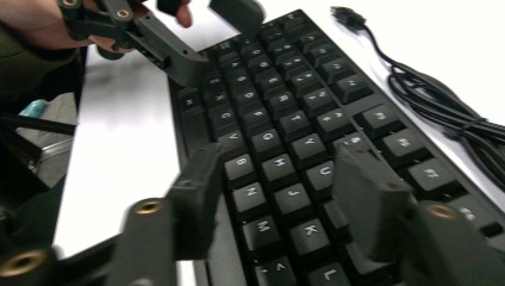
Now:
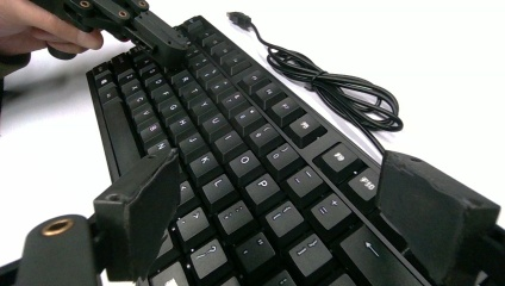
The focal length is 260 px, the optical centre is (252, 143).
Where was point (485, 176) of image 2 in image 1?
out of view
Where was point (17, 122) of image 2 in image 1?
[95, 110]
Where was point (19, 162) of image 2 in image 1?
[93, 160]
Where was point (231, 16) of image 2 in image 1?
[338, 12]
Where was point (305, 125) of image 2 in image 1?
[465, 213]
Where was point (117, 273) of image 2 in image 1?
on the gripper
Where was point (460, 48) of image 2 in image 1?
out of view
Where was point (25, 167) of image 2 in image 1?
[98, 168]
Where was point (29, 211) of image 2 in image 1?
[98, 225]
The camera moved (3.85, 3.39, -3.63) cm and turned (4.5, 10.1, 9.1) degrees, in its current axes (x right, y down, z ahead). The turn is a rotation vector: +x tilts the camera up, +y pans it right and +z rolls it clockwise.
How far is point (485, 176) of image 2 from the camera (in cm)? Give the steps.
Match in image 1: out of view, so can't triangulate
Estimated depth ≈ 13.2 cm
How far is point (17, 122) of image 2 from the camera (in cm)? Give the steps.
Match in image 1: (95, 110)
Lens distortion: small
Corrected for the turn = (95, 110) rotated by (-4.5, -10.1, -9.1) degrees = (23, 160)
Disparity in y = 160 - 122 = 38 px
Pixels from centre = 160 - 143 = 17 px
Depth = (focal length * move down - pixels from centre * move ahead) / disparity = (260 * 3.39 - 17 * (-3.63)) / 38 = (881.4 - (-61.71)) / 38 = 943.11 / 38 = 24.8 cm
